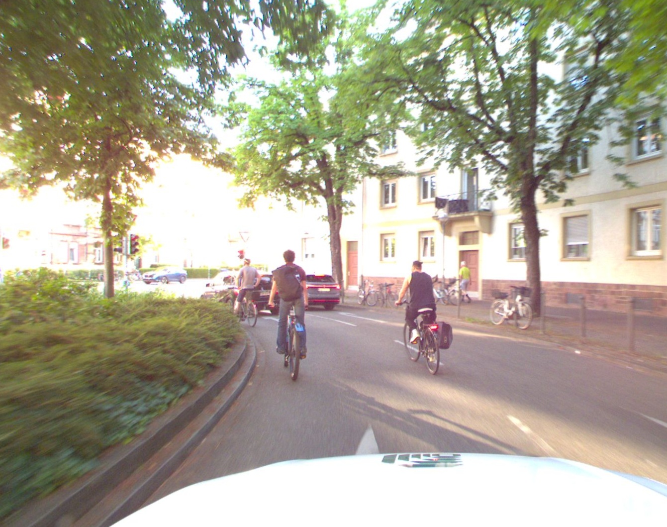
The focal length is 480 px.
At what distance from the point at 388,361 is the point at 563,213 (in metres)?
12.2

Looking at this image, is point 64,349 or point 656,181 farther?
point 656,181

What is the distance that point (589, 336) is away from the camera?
9996 mm

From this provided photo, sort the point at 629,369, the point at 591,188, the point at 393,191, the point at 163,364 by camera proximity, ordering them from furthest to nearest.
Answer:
the point at 393,191 > the point at 591,188 > the point at 629,369 > the point at 163,364

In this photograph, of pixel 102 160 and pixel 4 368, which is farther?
pixel 102 160

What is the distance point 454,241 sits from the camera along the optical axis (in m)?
23.0

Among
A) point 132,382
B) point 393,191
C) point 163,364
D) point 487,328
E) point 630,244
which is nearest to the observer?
point 132,382

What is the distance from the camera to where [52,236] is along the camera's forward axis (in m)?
50.8

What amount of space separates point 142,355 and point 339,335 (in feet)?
22.0

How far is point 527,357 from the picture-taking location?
8.19 metres

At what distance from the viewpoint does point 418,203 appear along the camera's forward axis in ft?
82.7

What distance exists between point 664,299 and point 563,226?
505 cm

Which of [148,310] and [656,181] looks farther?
[656,181]

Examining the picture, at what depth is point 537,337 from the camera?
33.8ft

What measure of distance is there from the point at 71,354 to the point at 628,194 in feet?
50.0

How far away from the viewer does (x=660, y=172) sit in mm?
12972

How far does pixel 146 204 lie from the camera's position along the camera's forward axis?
50.8ft

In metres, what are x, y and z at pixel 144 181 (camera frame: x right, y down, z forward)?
(-5.15, -2.29, 14.84)

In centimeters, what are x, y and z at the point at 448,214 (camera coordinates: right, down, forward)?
(585, -240, 2341)

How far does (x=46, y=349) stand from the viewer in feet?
20.1

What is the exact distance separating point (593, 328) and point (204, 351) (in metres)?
9.29

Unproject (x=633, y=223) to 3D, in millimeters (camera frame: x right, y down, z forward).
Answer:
(9697, -1274, 14150)

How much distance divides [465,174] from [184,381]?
19.8 meters
